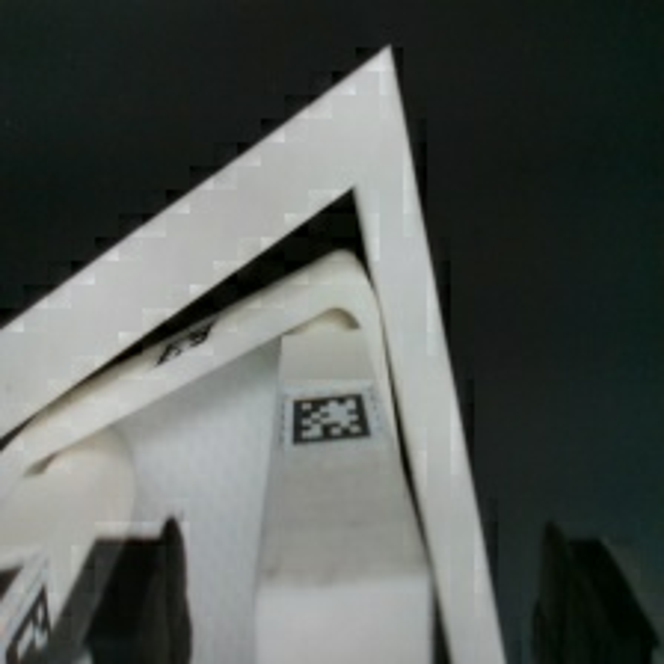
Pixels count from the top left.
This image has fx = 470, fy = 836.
[INFO] sensor-to-surface at <615, 372> distance: 22 centimetres
[INFO] nearest pick (the surface at <247, 372>, the surface at <78, 499>): the surface at <78, 499>
[INFO] distance from camera to the surface at <469, 265>: 21 centimetres
[INFO] the surface at <615, 372> to the surface at <247, 372> dist: 17 centimetres
[INFO] distance between the surface at <469, 265> and the surface at <241, 555>: 13 centimetres
[INFO] estimated depth of the surface at <176, 392>: 20 centimetres
